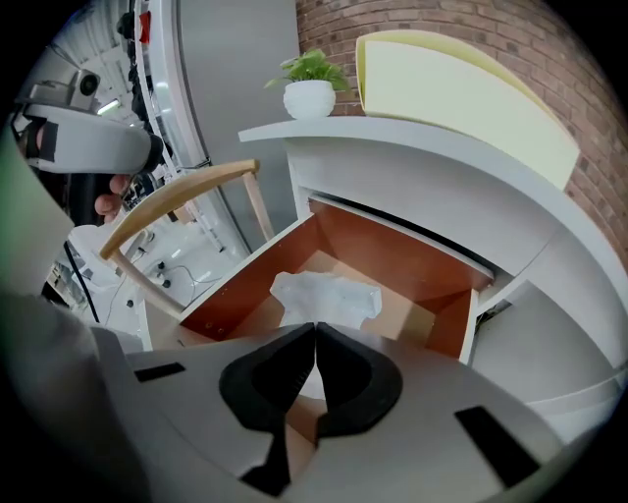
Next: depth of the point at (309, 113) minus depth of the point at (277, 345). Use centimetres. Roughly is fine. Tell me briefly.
The point at (309, 113) is farther by 6 cm.
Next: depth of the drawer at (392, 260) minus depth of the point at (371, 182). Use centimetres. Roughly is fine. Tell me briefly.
The drawer at (392, 260) is farther by 7 cm.
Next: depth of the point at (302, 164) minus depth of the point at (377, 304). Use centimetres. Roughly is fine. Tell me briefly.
The point at (302, 164) is farther by 7 cm.
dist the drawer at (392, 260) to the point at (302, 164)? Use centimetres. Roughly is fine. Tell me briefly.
Roughly 20 cm.
